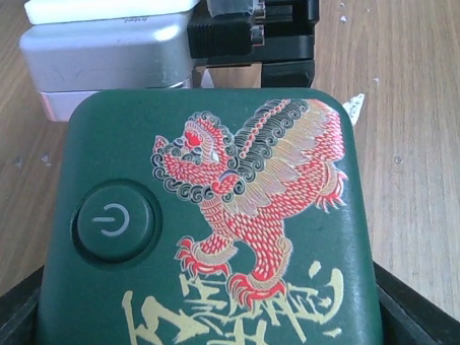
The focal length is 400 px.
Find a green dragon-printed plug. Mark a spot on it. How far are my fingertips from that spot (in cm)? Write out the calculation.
Where the fingertips would meet: pixel (210, 276), depth ≈ 9.5 cm
Green dragon-printed plug: pixel (210, 251), depth ≈ 6.5 cm
Ahead = object depth − fingertip depth = 6.5 − 9.5 = -3.0 cm
Right of the fingertips ≈ 0.0 cm
Down from the fingertips ≈ -1.5 cm
Distance = √(ahead² + right² + down²) = √((-3.0)² + 0.0² + (-1.5)²) = 3.4 cm
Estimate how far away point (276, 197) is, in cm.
6.8
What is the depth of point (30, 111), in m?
0.244
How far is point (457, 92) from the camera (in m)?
0.247
